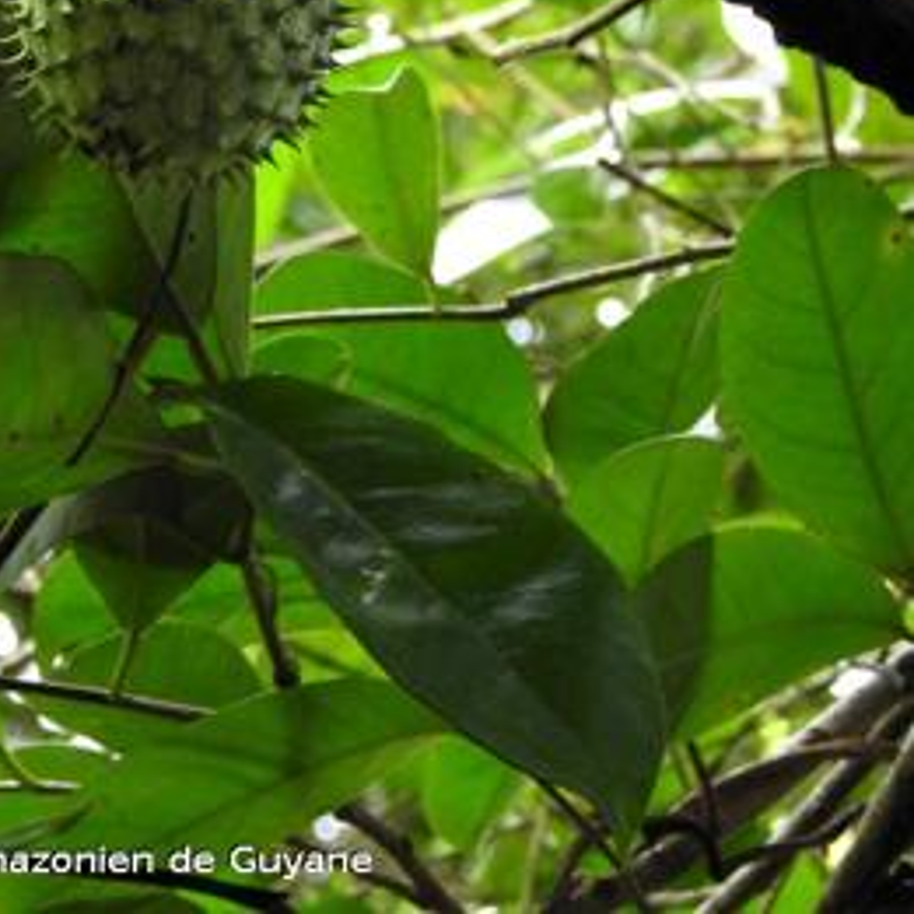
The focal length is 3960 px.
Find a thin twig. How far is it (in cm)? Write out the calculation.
Position in the image: (506, 302)
Opposite edges: (253, 327), (730, 253)
Size in pixels = √((730 - 253)² + (327 - 253)²) = 483 px
Physical size ≈ 10.2 cm
Depth = focal length × physical size / size in pixels = 3960 × 10.2 / 483 = 83.6 cm
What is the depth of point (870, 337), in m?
0.772
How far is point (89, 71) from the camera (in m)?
0.697
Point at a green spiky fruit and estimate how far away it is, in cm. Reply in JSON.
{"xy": [173, 15], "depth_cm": 70.4}
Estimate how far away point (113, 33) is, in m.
0.703
